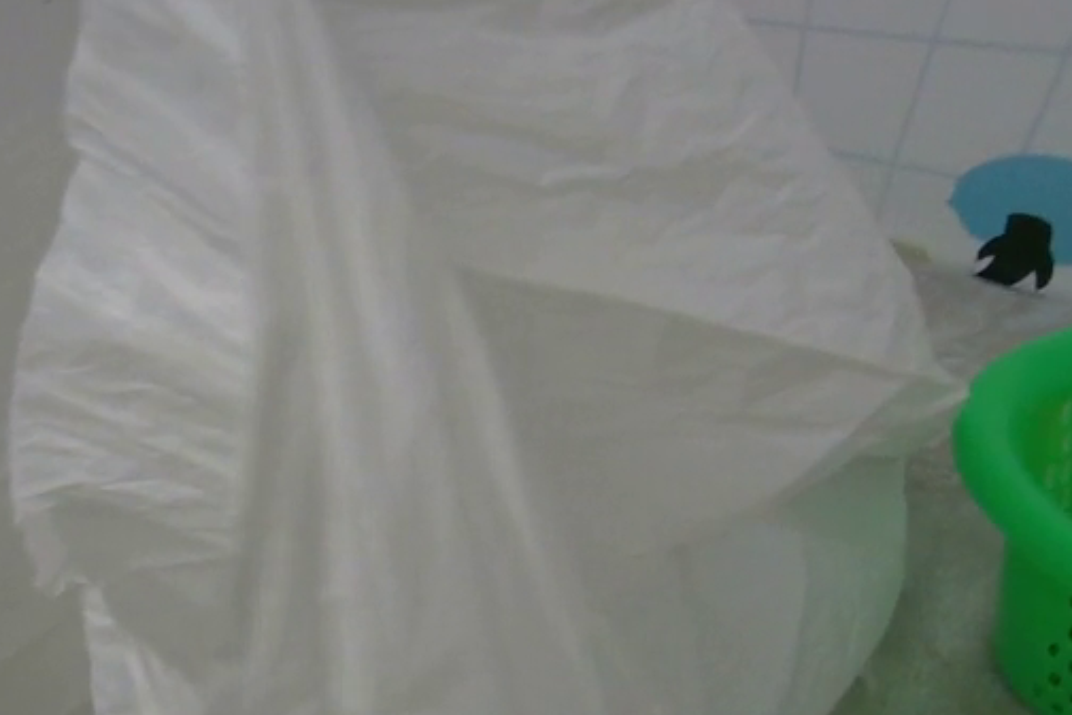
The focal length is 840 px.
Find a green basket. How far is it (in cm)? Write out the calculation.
Pixel: (1041, 424)
Edge pixels: (1039, 341), (1039, 713)
Size in the image = 713 - 341 = 372 px
Physical size ~ 11.7 cm
Depth = focal length * physical size / size in the image = 840 * 11.7 / 372 = 26.4 cm
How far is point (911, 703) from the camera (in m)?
0.28
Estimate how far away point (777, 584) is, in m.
0.20
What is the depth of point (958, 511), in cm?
33.8
